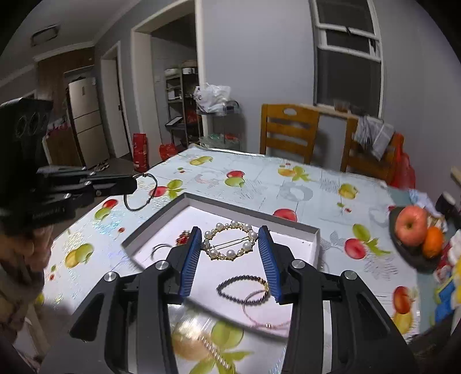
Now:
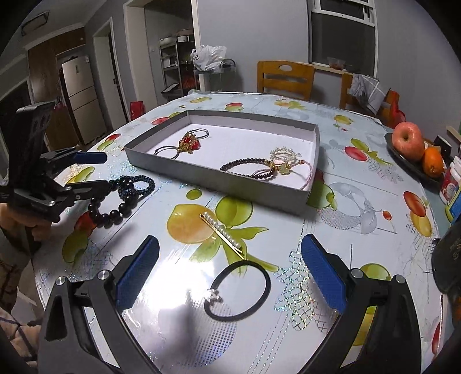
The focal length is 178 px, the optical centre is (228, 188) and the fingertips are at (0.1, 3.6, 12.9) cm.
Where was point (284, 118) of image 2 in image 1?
[286, 214]
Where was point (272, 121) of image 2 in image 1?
[272, 220]
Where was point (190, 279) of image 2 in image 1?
out of view
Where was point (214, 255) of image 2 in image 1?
[209, 371]
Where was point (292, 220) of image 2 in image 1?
[275, 345]
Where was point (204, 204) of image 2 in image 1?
[201, 326]
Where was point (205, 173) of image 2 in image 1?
[201, 306]
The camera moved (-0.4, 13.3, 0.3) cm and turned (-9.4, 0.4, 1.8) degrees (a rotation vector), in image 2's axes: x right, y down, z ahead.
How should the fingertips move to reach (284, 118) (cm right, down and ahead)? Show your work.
Same point in image 1: (286, 214)
Lens distortion: too large to triangulate
Depth by eye ≈ 30.2 cm
Right of the camera ≈ 10.5 cm
Down from the camera ≈ -13.1 cm
From the fingertips = (right, down, depth) − fingertips = (10.5, -13.1, 30.2) − (0.1, 3.6, 12.9) = (10.4, -16.7, 17.3) cm
Would the fingertips close on that exact spot? no
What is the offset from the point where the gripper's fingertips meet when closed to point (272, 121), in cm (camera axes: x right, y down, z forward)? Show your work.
Same point in image 1: (272, 220)
Lens distortion: too large to triangulate
Depth by eye ≈ 31.6 cm
Right of the camera ≈ 8.3 cm
Down from the camera ≈ -12.9 cm
From the fingertips = (right, down, depth) − fingertips = (8.3, -12.9, 31.6) − (0.1, 3.6, 12.9) = (8.2, -16.5, 18.7) cm
Would the fingertips close on that exact spot? no
